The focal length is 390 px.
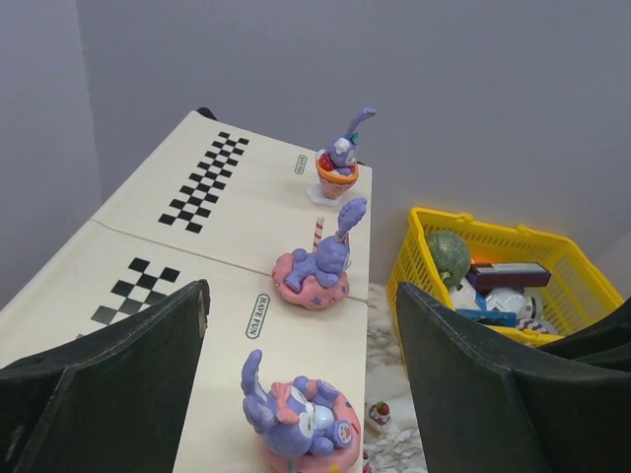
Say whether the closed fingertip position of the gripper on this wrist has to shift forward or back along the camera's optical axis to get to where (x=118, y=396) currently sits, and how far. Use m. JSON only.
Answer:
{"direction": "back", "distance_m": 0.066}

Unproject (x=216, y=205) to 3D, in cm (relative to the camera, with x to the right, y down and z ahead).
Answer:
(-9.9, -3.5, 37.7)

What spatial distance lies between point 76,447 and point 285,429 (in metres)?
0.138

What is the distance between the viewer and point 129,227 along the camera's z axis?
0.321 meters

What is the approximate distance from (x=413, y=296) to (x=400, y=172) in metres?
0.698

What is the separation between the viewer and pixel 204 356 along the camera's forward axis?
261 millimetres

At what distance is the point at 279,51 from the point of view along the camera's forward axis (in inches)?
24.06

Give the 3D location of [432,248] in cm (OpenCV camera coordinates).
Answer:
(23.9, 1.6, 80.9)

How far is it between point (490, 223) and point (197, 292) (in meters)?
0.889

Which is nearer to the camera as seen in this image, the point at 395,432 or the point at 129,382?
the point at 129,382

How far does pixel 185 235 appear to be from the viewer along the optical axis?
1.099 feet

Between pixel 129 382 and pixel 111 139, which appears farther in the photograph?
pixel 111 139

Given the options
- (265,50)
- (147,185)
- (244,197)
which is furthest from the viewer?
(265,50)

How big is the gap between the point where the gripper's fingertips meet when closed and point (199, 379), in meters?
0.141

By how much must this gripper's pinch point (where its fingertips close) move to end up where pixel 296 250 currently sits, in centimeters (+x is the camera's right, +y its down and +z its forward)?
(-1.2, -1.1, 16.8)

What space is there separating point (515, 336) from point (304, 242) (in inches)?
18.00

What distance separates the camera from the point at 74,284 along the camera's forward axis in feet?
0.882

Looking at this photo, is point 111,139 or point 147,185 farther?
point 111,139

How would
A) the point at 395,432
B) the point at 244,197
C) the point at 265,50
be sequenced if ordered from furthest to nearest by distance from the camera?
the point at 395,432 → the point at 265,50 → the point at 244,197

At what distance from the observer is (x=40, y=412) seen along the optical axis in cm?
6.0

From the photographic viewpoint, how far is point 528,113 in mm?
720

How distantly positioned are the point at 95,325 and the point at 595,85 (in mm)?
853

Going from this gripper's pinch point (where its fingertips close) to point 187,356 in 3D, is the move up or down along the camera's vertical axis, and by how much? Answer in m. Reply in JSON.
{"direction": "down", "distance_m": 0.019}

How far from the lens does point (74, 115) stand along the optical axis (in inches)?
23.15

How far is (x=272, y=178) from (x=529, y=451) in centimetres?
40.1

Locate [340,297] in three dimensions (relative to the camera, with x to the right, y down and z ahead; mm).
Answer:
(18, 44, 304)

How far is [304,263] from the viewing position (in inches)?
11.97
